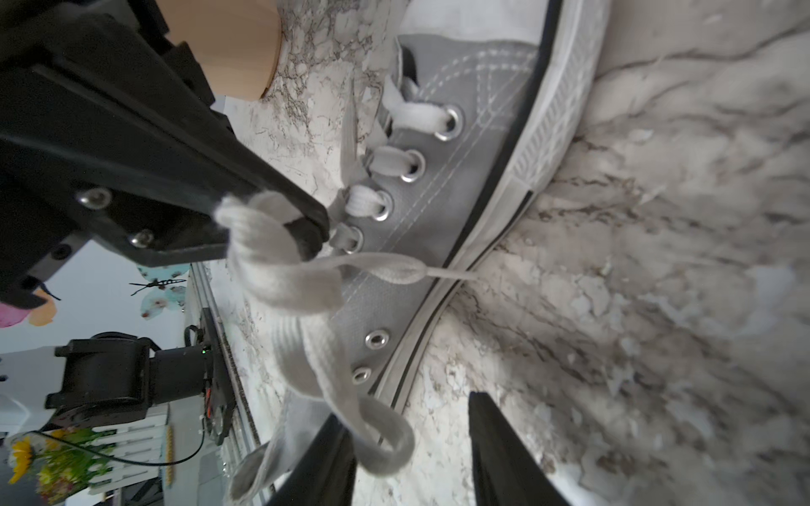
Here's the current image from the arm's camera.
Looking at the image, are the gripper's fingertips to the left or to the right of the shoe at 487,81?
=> left
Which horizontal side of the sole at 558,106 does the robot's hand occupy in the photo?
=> left
